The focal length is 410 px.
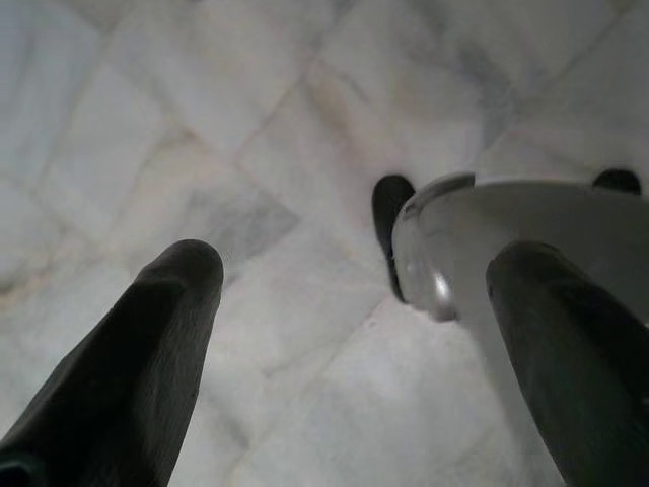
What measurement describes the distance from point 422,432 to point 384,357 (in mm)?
139

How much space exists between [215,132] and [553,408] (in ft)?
2.005

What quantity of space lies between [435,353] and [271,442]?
305 millimetres

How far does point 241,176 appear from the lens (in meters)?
0.622

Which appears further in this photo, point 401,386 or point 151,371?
point 401,386

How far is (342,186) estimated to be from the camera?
61.2cm

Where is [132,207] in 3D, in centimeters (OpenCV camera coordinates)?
(-30.6, -5.7, 64.4)

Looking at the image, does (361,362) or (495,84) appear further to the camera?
(361,362)

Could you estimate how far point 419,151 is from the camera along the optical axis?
0.595 metres

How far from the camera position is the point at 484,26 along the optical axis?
0.563 m

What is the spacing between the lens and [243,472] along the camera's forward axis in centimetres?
68.9

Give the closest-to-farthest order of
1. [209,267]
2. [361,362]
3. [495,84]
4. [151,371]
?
[151,371], [209,267], [495,84], [361,362]

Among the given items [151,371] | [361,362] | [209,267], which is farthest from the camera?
[361,362]

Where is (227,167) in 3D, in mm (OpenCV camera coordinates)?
(-152, -114, 622)

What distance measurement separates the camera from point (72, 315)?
0.679 metres

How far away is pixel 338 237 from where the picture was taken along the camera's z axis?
2.048 feet

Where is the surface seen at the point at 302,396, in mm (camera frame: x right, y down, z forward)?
(-41, 244, 663)

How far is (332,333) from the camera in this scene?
2.119 ft

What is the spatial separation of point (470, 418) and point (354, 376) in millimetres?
193

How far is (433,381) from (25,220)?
70.1cm

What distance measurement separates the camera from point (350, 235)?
622 millimetres

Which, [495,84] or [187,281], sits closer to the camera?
[187,281]
